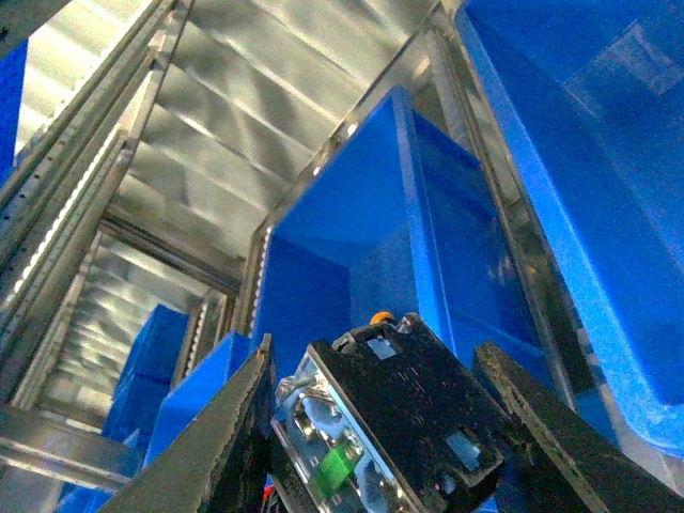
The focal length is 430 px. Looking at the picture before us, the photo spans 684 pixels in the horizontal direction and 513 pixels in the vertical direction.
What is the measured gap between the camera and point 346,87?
121.5 cm

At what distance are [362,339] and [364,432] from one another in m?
0.02

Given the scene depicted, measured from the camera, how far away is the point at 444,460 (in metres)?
0.07

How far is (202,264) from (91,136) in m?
0.67

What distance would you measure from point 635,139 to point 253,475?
1.660 ft

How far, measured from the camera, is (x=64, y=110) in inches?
25.83

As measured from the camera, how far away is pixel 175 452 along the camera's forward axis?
0.07m

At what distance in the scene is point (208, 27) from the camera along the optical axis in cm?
112.7

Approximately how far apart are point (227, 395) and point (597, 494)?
0.06 meters

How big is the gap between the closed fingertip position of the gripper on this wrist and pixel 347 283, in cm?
73.3

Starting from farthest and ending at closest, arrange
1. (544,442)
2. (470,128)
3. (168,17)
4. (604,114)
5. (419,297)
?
1. (168,17)
2. (470,128)
3. (604,114)
4. (419,297)
5. (544,442)

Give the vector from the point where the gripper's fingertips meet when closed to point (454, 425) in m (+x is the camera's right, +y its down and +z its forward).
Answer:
(0.012, 0.007, -0.025)

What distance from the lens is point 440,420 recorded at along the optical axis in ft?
0.25

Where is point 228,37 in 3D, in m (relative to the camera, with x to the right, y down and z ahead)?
(-0.307, -0.609, 1.146)

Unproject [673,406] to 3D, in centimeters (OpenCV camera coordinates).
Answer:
(14.0, 6.1, 17.7)

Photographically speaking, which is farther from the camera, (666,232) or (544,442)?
(666,232)

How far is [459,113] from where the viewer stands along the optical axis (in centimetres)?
74.2

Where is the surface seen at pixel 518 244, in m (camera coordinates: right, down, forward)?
(0.219, -0.022, 0.523)

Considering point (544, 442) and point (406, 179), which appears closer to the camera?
point (544, 442)

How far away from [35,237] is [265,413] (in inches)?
31.70

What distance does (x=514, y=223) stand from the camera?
55.2 cm

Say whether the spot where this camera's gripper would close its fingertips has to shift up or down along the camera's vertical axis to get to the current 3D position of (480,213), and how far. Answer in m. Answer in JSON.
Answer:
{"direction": "up", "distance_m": 0.083}

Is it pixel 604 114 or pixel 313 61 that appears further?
pixel 313 61

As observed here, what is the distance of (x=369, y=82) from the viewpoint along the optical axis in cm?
119.7

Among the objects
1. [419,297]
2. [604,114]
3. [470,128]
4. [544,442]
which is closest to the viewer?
[544,442]

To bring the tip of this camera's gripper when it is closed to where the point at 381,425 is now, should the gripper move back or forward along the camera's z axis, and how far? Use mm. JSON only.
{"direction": "back", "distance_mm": 28}

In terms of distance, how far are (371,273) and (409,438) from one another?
2.342 feet
